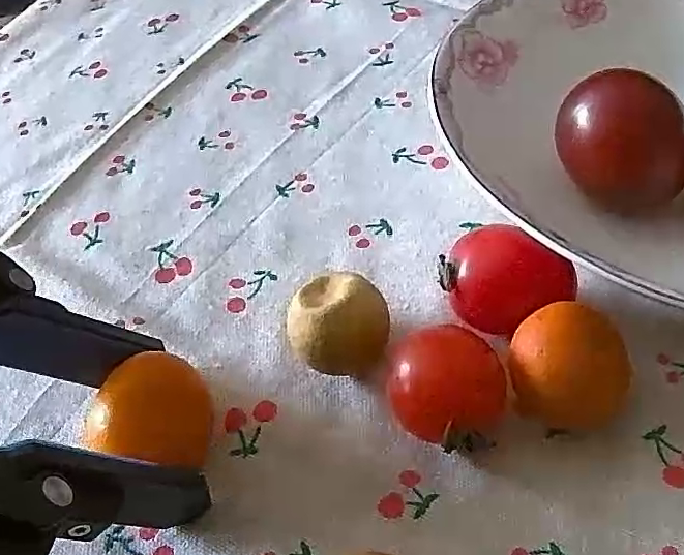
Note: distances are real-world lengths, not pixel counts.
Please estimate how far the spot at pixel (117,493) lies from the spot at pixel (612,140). Approx. 15.5 centimeters
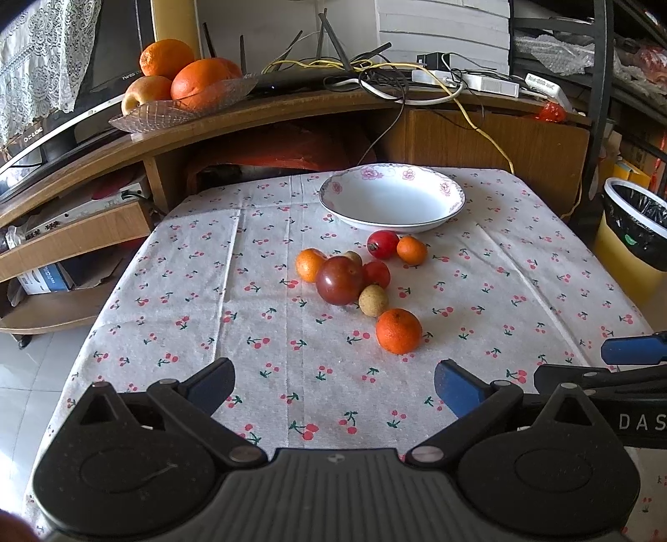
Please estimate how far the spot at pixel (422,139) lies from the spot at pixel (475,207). Approx. 14.9 centimeters
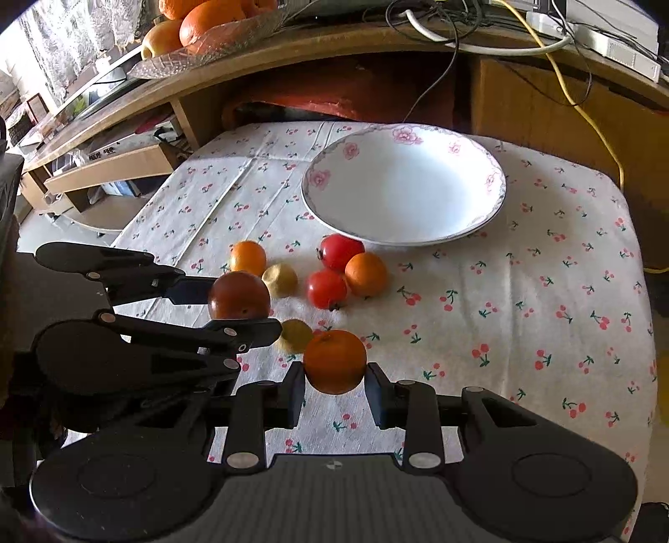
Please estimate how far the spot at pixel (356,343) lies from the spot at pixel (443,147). Approx. 25.0 centimeters
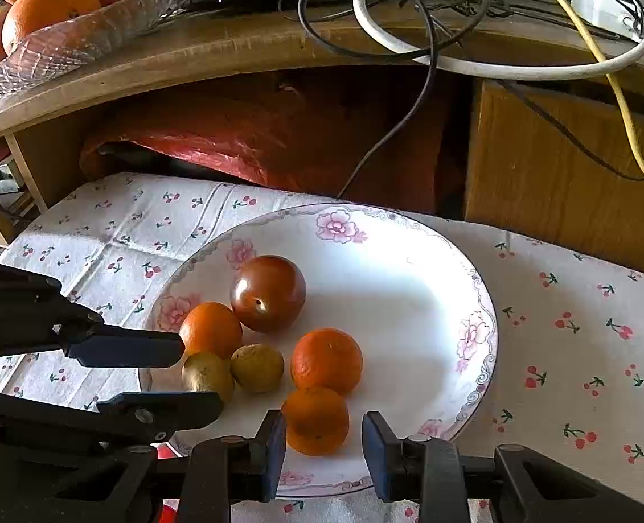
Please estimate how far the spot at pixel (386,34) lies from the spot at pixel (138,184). Approx. 28.0 centimeters
